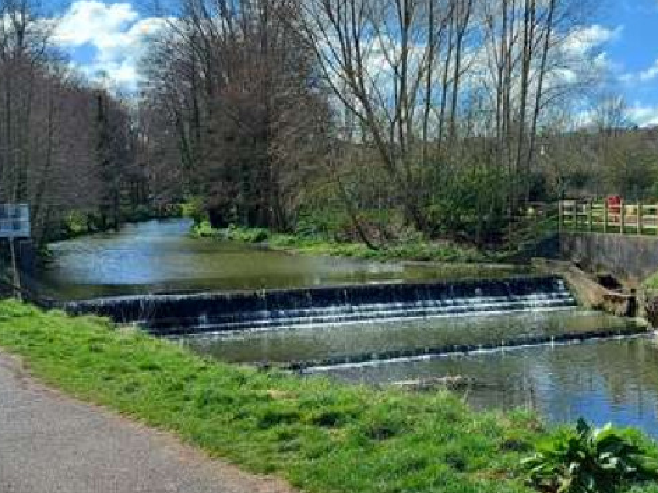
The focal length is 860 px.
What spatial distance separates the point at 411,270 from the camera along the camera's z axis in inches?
1252

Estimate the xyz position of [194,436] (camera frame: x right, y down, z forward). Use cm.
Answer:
(-113, 163, 753)

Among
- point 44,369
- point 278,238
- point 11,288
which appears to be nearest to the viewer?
point 44,369

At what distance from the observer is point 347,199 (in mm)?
38157

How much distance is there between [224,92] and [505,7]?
20213 mm

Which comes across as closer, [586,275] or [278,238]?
[586,275]

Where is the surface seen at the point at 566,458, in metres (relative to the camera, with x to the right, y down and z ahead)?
(1.63, 1.46, 5.68)

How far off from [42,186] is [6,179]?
1.74 m

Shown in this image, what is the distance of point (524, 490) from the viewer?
18.0 ft

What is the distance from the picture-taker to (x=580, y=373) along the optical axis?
52.7 ft

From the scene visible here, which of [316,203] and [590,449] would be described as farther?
[316,203]

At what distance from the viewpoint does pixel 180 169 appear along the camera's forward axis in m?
68.1

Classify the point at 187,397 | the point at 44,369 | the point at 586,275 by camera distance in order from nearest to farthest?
1. the point at 187,397
2. the point at 44,369
3. the point at 586,275

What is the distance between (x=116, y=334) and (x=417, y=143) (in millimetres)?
23935

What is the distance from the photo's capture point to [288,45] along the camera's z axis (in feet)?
150

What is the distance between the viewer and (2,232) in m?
22.1

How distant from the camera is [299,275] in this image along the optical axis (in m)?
31.0

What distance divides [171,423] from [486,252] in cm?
2731

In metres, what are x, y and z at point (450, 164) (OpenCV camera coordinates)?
(5.10, -3.44, 35.88)

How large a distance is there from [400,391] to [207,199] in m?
46.0

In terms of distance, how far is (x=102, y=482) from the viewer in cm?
644

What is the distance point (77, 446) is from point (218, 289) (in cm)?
1958

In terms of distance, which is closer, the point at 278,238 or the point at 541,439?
the point at 541,439
